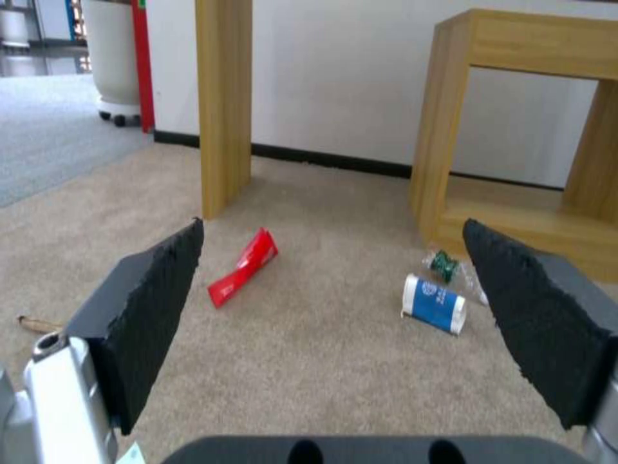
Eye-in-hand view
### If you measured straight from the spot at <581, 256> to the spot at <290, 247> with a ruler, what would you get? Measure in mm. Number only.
794

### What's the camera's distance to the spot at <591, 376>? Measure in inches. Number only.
2.9

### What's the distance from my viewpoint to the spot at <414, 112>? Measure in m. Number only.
1.375

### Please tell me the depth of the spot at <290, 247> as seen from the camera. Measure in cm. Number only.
85.5

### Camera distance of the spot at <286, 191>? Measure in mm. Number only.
1177

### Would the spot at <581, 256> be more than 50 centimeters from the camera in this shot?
Yes.

